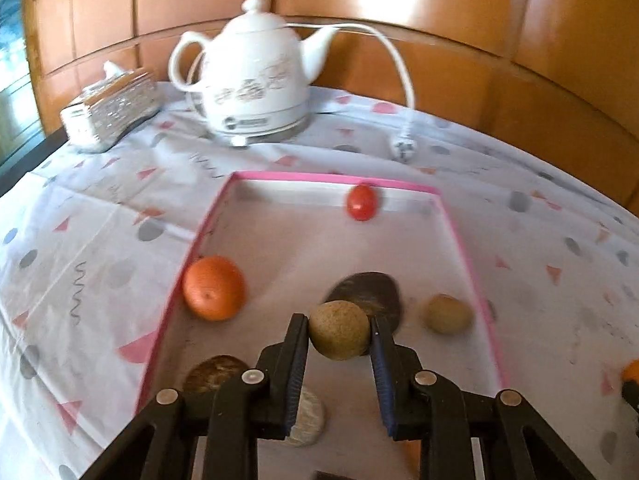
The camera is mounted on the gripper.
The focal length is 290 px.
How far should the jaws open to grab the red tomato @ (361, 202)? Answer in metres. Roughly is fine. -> 0.03 m
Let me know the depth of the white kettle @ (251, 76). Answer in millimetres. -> 275 mm
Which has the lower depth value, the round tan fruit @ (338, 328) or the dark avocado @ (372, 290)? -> the round tan fruit
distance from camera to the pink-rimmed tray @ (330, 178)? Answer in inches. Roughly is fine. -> 10 in
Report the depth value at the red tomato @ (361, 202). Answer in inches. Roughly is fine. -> 9 in
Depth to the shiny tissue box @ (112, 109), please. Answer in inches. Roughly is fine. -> 12 in
